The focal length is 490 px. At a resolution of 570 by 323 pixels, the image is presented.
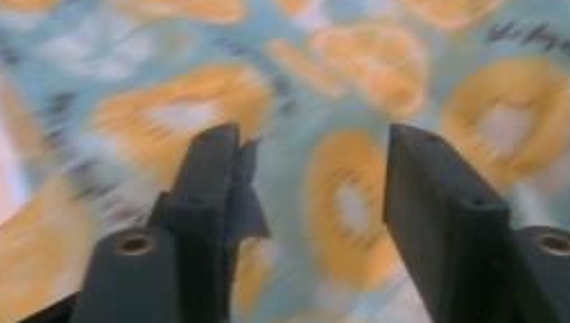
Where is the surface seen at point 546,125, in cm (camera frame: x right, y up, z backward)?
(8.9, 1.3, -16.9)

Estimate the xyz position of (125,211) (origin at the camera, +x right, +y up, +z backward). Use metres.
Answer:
(-0.049, -0.015, -0.150)

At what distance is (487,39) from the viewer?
171 mm

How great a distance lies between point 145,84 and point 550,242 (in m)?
0.142

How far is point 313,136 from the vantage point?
164 mm

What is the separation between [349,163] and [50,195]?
0.317ft

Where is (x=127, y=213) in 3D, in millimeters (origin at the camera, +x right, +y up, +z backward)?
(-48, -16, -150)

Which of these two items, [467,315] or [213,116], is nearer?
[467,315]

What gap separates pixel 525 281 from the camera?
0.212 ft

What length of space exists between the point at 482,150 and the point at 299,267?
2.85 inches

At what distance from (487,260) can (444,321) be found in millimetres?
12

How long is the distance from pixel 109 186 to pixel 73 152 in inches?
0.78

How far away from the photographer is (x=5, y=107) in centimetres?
16.9

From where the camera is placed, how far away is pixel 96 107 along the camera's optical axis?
17.0 cm

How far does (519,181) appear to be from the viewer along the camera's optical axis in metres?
0.166

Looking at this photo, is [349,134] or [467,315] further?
[349,134]

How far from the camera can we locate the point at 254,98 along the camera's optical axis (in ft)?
0.556

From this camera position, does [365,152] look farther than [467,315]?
Yes

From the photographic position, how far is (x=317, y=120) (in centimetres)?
16.5

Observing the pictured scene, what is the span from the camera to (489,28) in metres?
0.172
